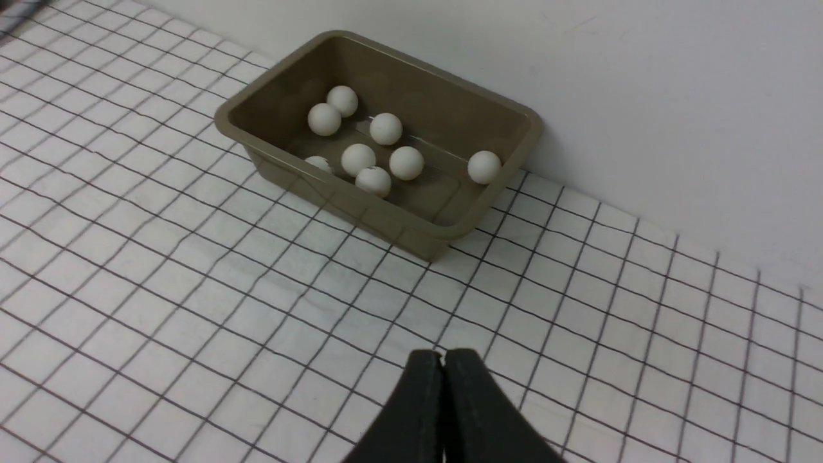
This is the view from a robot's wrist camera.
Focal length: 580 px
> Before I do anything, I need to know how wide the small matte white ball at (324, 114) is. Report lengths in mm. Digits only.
37
